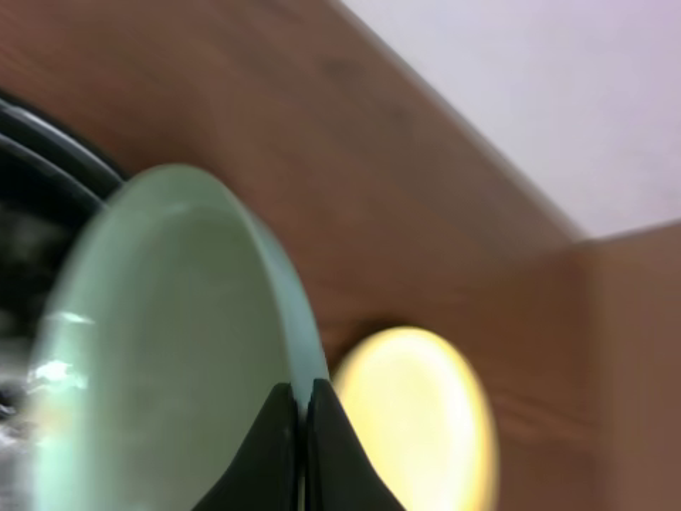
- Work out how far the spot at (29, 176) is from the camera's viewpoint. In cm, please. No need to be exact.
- 22 centimeters.
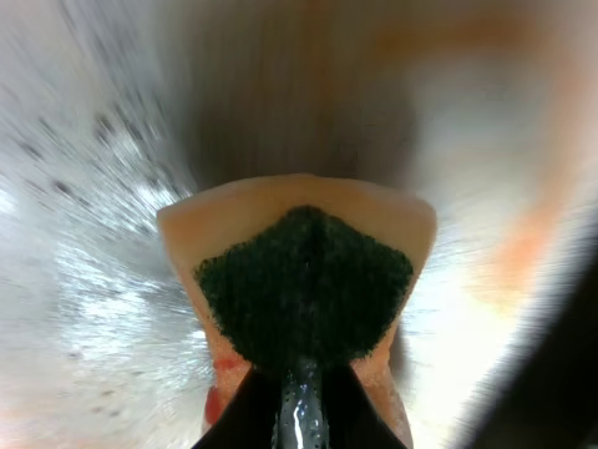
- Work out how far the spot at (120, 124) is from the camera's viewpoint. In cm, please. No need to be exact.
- 10 centimeters.
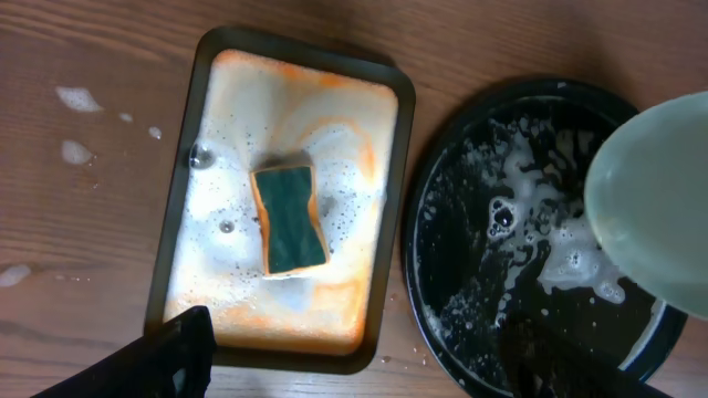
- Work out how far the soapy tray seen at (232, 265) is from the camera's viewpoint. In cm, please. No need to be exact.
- 31 centimeters.
